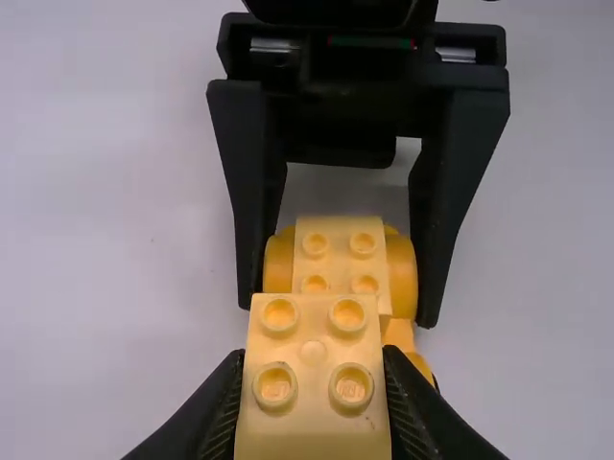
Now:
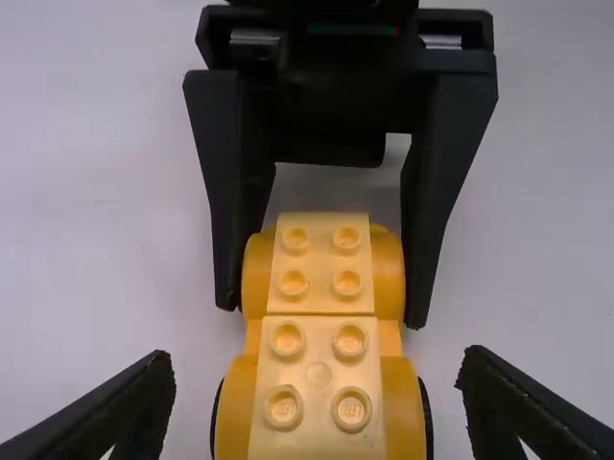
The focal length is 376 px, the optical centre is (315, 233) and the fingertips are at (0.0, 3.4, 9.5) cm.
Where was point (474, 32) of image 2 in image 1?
[488, 46]
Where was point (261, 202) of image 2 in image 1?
[275, 203]
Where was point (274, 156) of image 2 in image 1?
[287, 157]
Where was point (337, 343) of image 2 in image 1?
[334, 318]
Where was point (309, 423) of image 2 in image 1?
[303, 402]
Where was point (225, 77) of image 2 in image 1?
[249, 87]
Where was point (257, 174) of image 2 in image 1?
[274, 178]
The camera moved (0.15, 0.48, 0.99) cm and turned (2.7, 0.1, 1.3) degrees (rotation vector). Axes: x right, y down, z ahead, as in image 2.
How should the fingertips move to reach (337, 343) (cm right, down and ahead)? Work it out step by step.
Same point in image 1: (334, 318)
Lens distortion: small
With the camera's turn undone = (334, 318) rotated by (-2.7, -0.1, -1.3) degrees = (336, 336)
Disparity in y = 336 - 343 = -7 px, too small to triangulate
Depth ≈ 9.8 cm
Right of the camera = (x - centre x) × depth / focal length = (337 - 315) × 9.8 / 376 = 0.6 cm
Down from the camera = (y - centre y) × depth / focal length = (343 - 233) × 9.8 / 376 = 2.9 cm
Offset = (right, down, depth) - fingertips = (0.6, 2.9, 9.8) - (0.0, 3.4, 9.5) = (0.6, -0.5, 0.3) cm
Would closing now pinch that exact spot? maybe
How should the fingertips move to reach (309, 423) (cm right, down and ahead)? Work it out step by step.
Same point in image 1: (303, 402)
Lens distortion: small
With the camera's turn undone = (303, 402) rotated by (-2.7, -0.1, -1.3) degrees = (306, 424)
Disparity in x = 306 - 309 = -3 px, too small to triangulate
Depth ≈ 8.9 cm
Right of the camera = (x - centre x) × depth / focal length = (309 - 315) × 8.9 / 376 = -0.1 cm
Down from the camera = (y - centre y) × depth / focal length = (423 - 233) × 8.9 / 376 = 4.5 cm
Offset = (right, down, depth) - fingertips = (-0.1, 4.5, 8.9) - (0.0, 3.4, 9.5) = (-0.1, 1.1, -0.6) cm
Would closing now pinch that exact spot? yes
